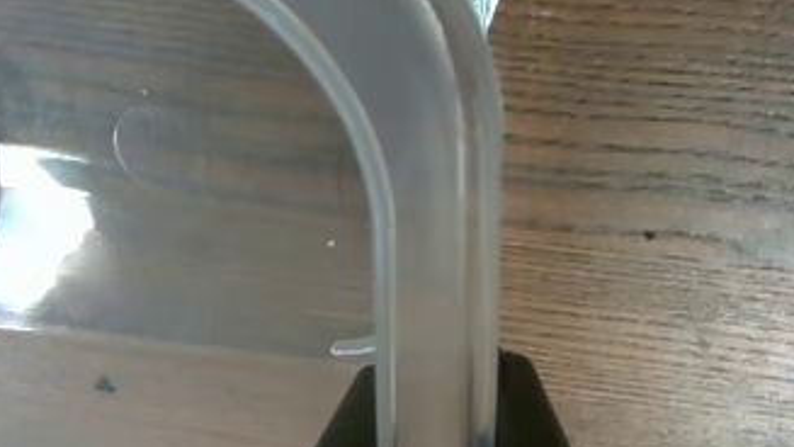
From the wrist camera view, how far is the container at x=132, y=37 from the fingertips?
roughly 10.4 cm
